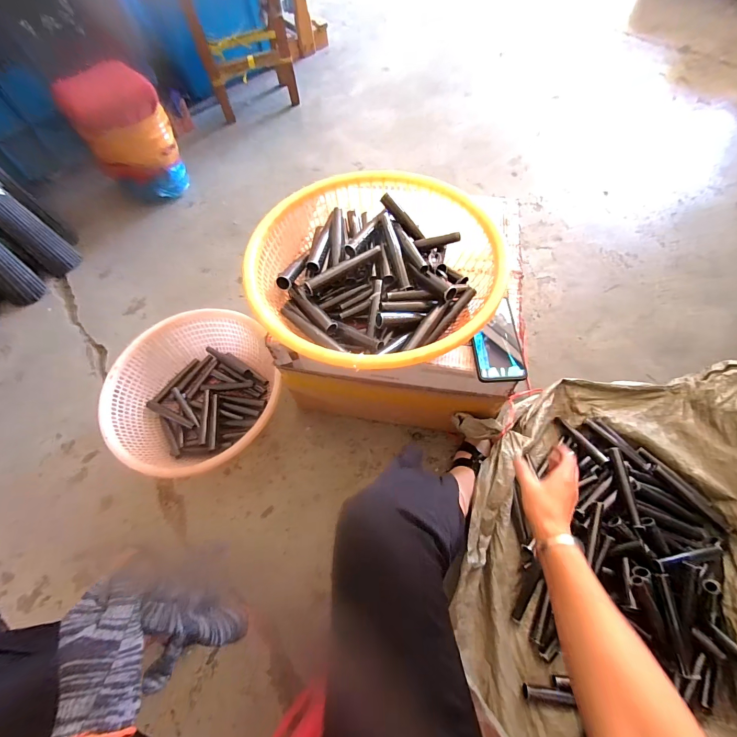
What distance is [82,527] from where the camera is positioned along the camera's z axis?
0.788 metres

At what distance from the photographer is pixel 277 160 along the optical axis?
140.0 centimetres

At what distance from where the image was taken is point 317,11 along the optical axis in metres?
1.910

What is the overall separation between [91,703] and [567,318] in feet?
3.619

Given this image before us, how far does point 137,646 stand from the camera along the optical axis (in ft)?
0.952

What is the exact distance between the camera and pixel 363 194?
2.208ft

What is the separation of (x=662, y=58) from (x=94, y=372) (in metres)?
2.435

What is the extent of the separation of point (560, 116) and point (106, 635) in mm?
1876

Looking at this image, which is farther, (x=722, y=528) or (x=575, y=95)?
(x=575, y=95)

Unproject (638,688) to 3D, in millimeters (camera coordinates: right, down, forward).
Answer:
(228, 271, 295)

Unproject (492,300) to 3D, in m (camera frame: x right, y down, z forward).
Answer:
(0.176, -0.096, 0.506)

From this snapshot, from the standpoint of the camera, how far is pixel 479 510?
67.0 cm

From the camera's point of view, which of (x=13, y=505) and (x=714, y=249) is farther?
(x=714, y=249)

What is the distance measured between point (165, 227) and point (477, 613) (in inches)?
56.32

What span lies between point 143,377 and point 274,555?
530 mm

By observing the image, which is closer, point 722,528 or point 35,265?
point 722,528

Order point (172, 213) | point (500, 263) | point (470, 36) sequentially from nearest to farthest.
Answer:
point (500, 263)
point (172, 213)
point (470, 36)

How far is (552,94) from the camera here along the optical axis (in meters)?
1.456

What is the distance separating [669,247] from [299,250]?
3.552 ft

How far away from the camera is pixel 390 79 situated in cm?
154.1

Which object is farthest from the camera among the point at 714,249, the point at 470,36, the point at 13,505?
the point at 470,36

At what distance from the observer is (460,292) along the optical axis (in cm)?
59.5

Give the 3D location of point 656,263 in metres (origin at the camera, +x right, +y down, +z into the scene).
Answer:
(0.828, -0.300, 1.029)
